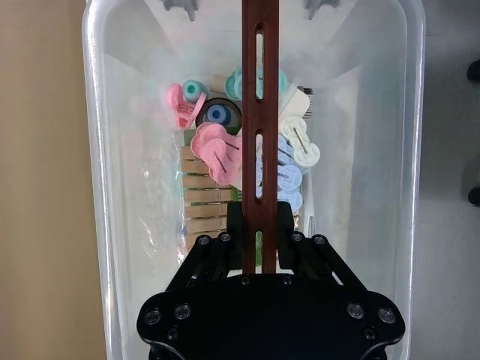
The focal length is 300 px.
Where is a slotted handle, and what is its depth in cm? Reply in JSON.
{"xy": [261, 112], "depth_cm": 15.4}
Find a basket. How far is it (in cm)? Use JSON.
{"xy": [112, 187], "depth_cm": 20.5}
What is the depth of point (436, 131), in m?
0.92
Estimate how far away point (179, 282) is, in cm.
13.4
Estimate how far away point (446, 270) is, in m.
1.05
